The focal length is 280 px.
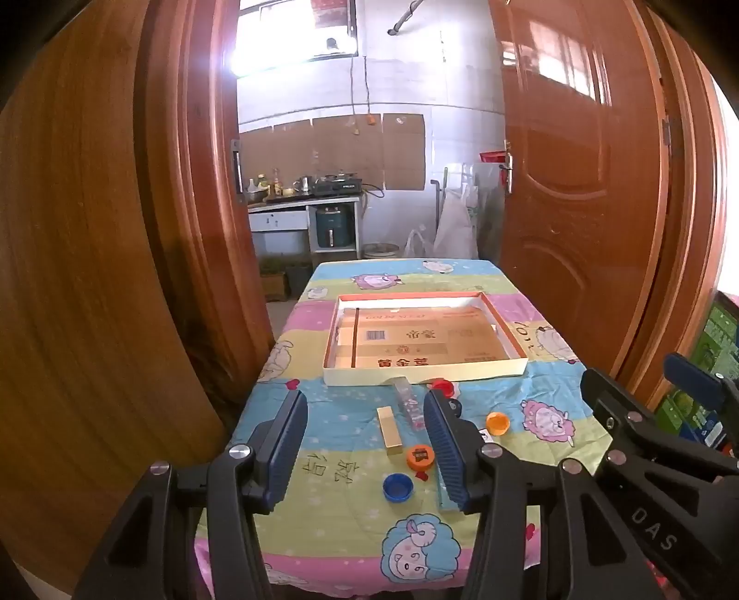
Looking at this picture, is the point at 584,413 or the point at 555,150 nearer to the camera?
the point at 584,413

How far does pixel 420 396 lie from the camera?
368mm

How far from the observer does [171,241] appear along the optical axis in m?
0.264

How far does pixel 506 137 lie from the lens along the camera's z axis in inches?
37.02

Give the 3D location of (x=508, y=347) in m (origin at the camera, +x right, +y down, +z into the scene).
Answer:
(0.234, 0.041, 0.430)

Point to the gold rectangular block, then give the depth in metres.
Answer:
[390, 431], 0.304 metres

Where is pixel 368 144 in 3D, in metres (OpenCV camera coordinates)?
(0.013, -1.420, 1.940)

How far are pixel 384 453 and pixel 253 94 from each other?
2.709 m

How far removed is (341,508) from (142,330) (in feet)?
0.836

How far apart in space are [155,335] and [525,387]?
1.511 ft

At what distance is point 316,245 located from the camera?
195.4cm

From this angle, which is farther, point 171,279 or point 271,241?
point 271,241

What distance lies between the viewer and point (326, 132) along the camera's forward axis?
189.4 cm

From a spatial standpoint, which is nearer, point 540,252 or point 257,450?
point 257,450

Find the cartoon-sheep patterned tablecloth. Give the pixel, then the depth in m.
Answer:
(350, 544), 0.203 m

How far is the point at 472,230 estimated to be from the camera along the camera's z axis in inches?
61.72

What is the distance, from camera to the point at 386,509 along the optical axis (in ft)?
0.770

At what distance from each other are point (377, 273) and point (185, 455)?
63.5 cm

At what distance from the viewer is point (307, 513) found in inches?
9.06
